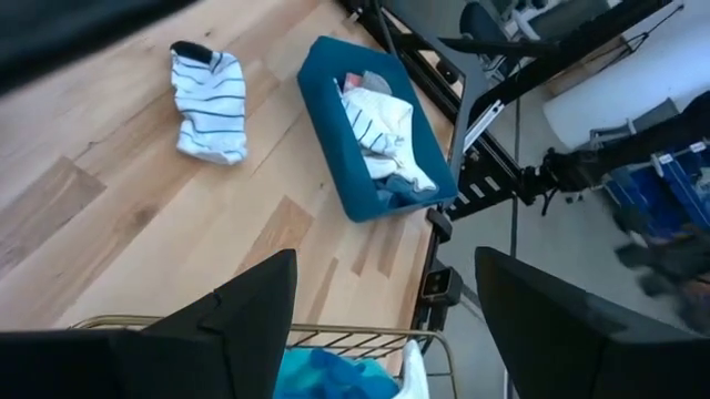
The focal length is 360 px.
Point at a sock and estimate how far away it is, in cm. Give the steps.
Pixel: (208, 77)
Edges: (175, 104), (244, 101)
Size in pixels = √((244 - 175)² + (104 - 101)²) = 69 px
Physical size ≈ 7.1 cm
Depth = focal length × physical size / size in pixels = 360 × 7.1 / 69 = 37.0 cm
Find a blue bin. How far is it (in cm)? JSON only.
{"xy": [336, 59], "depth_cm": 51.7}
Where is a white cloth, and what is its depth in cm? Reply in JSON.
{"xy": [378, 112], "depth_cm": 50.8}
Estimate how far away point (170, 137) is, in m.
0.36
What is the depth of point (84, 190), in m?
0.29
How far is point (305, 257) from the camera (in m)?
0.41
